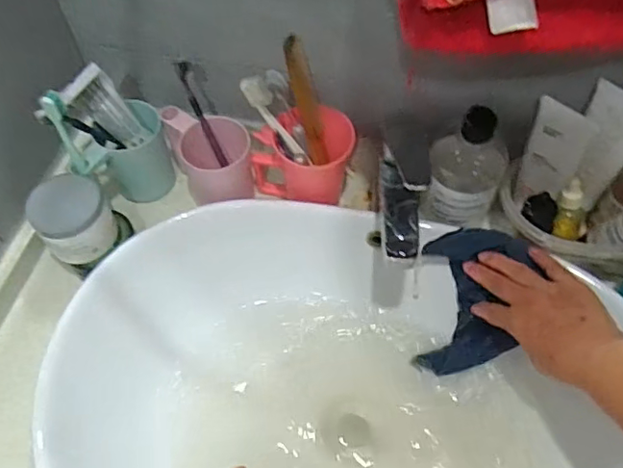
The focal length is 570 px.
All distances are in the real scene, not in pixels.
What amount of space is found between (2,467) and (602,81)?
26.73 inches

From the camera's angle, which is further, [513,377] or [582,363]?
[513,377]

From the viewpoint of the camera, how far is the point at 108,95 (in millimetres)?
606

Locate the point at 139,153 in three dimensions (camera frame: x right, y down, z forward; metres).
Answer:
(-0.194, -0.091, 0.644)

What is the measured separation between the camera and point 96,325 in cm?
54.0

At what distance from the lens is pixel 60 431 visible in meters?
0.49

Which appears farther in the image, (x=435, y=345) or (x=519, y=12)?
(x=435, y=345)

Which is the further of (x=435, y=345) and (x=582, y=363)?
(x=435, y=345)

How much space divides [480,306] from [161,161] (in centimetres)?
39.3

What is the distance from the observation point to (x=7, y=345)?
0.60 m

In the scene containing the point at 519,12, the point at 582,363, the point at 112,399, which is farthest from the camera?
the point at 112,399

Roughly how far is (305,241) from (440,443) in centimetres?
25.4

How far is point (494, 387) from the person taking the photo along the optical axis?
0.60 meters

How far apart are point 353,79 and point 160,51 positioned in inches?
9.16

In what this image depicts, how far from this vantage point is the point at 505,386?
600 mm

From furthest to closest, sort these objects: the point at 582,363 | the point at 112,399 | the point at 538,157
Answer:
the point at 538,157 → the point at 112,399 → the point at 582,363

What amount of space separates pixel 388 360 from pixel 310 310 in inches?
4.02

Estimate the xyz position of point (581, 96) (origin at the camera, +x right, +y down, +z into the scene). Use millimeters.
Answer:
(264, -134, 558)

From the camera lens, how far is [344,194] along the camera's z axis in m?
0.69

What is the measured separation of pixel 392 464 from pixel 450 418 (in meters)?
0.08

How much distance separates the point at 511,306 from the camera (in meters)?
0.54

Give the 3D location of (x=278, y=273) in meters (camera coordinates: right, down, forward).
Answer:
(-0.037, 0.043, 0.634)

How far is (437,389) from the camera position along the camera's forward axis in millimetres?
601
